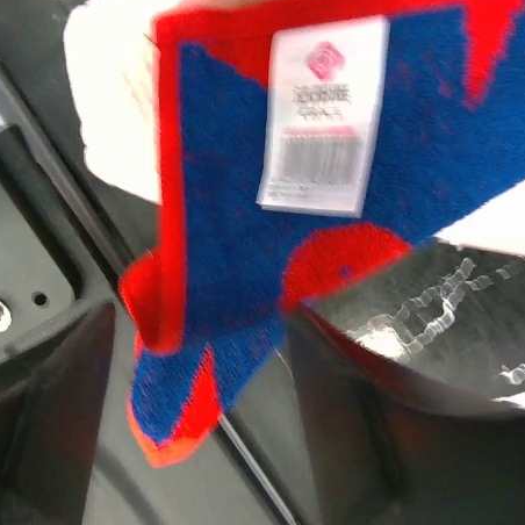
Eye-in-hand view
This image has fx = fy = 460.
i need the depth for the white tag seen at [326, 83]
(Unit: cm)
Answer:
12.4 cm
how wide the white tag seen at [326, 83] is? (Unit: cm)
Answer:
3.1 cm
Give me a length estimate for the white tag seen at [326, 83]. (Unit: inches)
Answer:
2.0 in
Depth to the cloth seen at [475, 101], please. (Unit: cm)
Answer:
11.9 cm
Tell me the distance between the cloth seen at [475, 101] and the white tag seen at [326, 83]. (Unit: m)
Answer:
0.039 m
